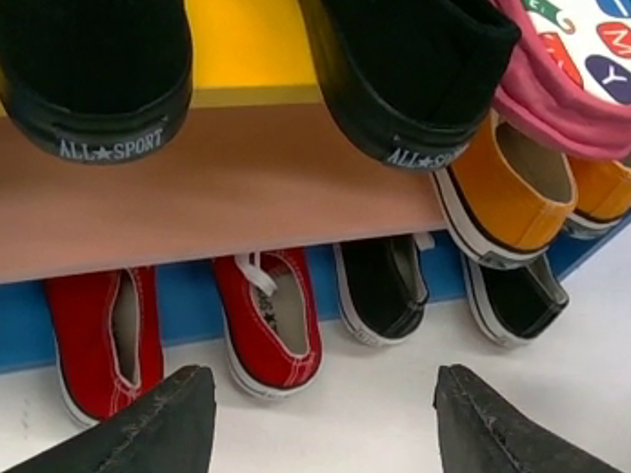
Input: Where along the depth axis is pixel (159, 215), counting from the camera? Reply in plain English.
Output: Seen from the camera, pixel (159, 215) lies at a depth of 40.6 cm.
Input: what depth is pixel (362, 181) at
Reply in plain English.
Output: In this image, the depth of pixel (362, 181) is roughly 45.7 cm.
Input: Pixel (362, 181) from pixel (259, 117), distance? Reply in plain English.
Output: The 3D distance between pixel (362, 181) and pixel (259, 117) comes to 7.7 cm.
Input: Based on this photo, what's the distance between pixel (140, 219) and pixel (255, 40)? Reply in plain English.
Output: distance from pixel (140, 219) to pixel (255, 40) is roughly 14.0 cm
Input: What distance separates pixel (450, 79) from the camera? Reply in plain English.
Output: Looking through the camera, pixel (450, 79) is about 24.8 cm away.
